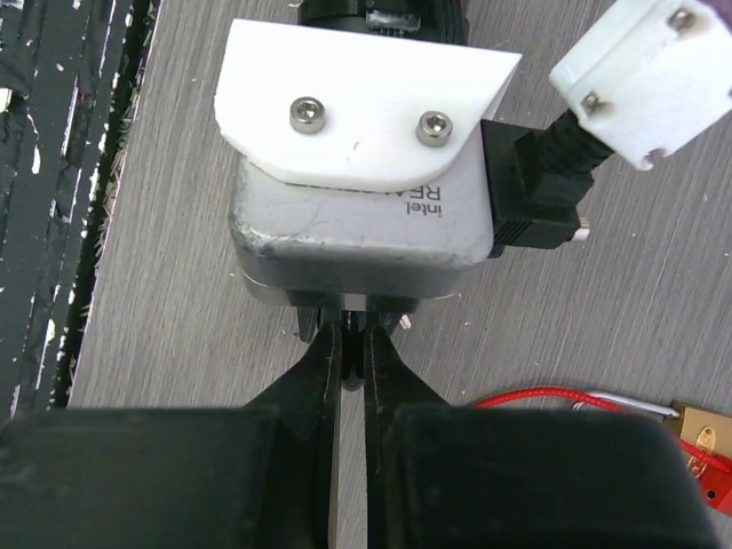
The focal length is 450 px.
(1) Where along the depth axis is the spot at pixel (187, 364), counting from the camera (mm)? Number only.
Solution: 258
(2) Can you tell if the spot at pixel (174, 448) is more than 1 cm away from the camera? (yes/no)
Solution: Yes
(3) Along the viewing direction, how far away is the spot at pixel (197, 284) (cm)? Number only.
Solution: 25.1
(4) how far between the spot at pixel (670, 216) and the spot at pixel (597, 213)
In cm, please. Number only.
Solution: 4.9
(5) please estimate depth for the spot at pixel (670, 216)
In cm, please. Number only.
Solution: 27.4
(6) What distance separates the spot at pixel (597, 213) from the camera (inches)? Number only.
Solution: 10.6
